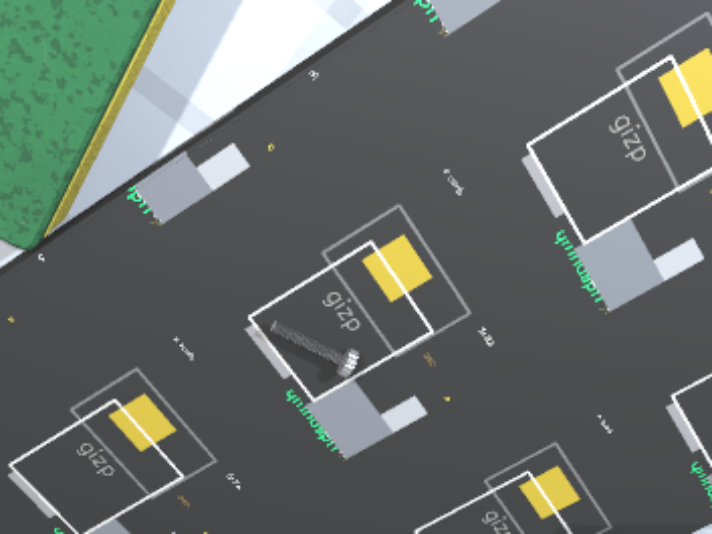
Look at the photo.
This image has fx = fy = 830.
Operator: What's the camera depth reading for the bolt seen at (x=319, y=349)? (in cm)
Robot: About 20.4 cm.
Operator: How much distance separates the camera from the book seen at (x=497, y=283)? (in cm)
Robot: About 20.3 cm.
Operator: Judge whether the sponge seen at (x=5, y=51) lies more than 40 cm away from the camera. Answer yes or no.
Robot: No.
Operator: Given the spot at (x=551, y=129) and the spot at (x=75, y=490), return the one closer to the camera.
Robot: The spot at (x=551, y=129).
Operator: At what distance from the camera does the spot at (x=527, y=43) appear? (in cm)
Robot: About 18.3 cm.
Operator: depth of the spot at (x=105, y=101)
(in cm)
Robot: About 18.9 cm.
